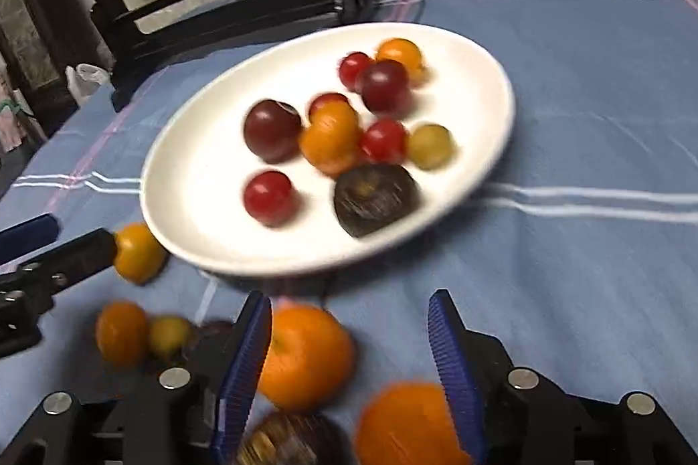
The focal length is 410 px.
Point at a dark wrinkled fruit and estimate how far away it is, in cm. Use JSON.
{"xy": [376, 199], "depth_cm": 19.9}
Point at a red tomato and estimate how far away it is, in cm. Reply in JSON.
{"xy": [270, 197], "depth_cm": 22.3}
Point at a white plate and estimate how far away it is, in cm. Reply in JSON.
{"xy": [189, 169], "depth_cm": 29.4}
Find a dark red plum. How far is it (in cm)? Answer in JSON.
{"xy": [272, 130], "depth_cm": 25.4}
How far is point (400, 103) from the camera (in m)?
0.26
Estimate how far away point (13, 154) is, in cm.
152.3
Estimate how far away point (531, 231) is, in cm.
19.2
